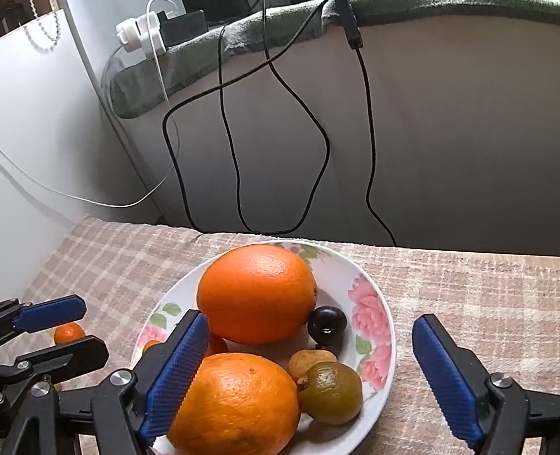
Quick one: the surface at [209, 252] nearer the lens than the surface at [125, 385]? -> nope
What distance is the surface at [558, 301] from the camera at, in m? Answer in a sentence. -> The camera is separated from the surface at [558, 301] by 0.147 m.
Taking 0.3 m as the threshold, is the surface at [450, 290] beyond it from the camera? -> nope
Guess how far the surface at [391, 83] is from the lens. Answer in m. Answer in a sentence. -> As far as I can tell, the surface at [391, 83] is 0.273 m from the camera.
What's the range from the camera to the surface at [238, 275], in m? Answer in a sentence. -> Measured from the camera, the surface at [238, 275] is 0.175 m away.
